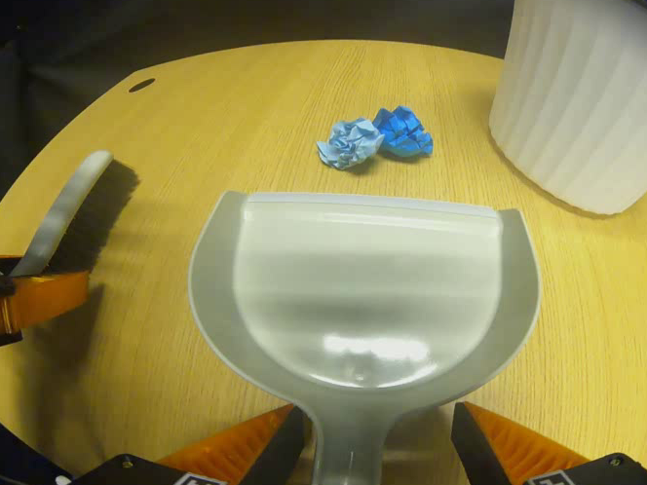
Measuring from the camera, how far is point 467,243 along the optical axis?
18.3 cm

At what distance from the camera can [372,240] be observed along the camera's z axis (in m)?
0.189

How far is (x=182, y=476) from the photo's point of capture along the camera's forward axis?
0.064m

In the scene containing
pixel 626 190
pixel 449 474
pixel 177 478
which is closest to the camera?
pixel 177 478

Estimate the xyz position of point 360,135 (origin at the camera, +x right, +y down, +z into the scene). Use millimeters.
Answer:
(26, -99, 247)

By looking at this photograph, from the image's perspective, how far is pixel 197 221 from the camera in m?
0.239

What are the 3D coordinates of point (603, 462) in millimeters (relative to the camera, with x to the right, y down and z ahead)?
(85, 72, 46)

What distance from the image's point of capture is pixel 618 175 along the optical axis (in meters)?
0.162

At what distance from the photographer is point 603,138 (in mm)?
148

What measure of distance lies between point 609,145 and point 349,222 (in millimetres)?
194

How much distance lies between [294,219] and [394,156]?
0.124 m

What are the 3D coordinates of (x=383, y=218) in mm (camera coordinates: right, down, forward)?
(36, -17, 193)

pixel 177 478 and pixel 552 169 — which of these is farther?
pixel 552 169

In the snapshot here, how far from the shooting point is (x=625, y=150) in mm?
141

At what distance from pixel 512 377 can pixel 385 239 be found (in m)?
0.125

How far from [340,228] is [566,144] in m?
0.181

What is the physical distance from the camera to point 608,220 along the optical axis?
0.711 ft

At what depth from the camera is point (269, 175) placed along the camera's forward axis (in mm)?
260

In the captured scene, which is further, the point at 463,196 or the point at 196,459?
the point at 463,196

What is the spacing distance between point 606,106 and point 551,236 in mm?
130

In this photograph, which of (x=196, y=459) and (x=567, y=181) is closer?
(x=196, y=459)

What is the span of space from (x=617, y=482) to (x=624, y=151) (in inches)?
8.95

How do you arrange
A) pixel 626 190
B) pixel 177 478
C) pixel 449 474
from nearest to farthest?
pixel 177 478, pixel 449 474, pixel 626 190
